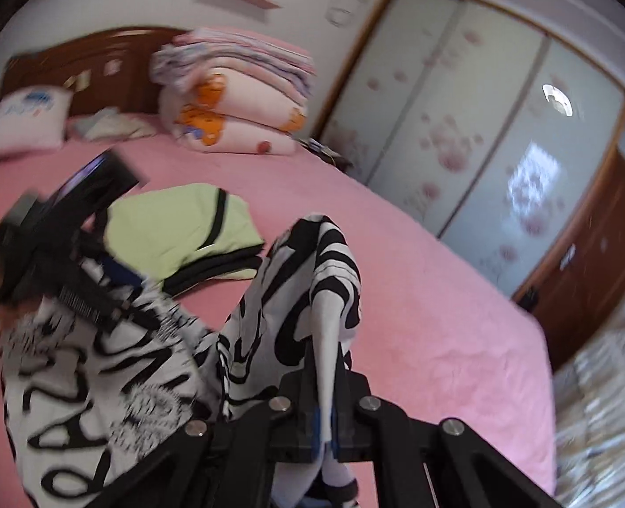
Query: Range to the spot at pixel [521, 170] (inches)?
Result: 53.4 inches
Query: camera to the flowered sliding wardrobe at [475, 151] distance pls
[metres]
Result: 1.537 metres
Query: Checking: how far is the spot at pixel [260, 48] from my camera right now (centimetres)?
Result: 86.2 centimetres
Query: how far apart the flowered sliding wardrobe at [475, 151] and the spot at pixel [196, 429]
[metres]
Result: 2.033 metres
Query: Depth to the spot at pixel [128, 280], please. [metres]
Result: 0.217 metres
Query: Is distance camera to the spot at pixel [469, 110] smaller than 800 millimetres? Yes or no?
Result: No
